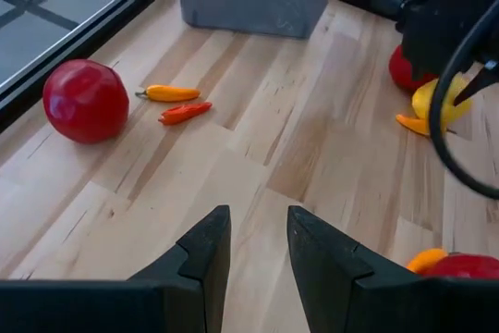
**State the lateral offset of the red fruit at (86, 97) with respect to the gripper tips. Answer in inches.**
5.1 in to the left, more or less.

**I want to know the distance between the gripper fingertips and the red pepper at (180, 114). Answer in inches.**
About 8.3 in.

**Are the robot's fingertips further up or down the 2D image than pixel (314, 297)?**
The robot's fingertips are further up in the 2D image.

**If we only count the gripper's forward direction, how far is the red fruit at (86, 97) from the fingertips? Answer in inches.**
Approx. 5.8 in.

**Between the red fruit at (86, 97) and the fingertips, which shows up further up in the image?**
The red fruit at (86, 97) is further up in the image.

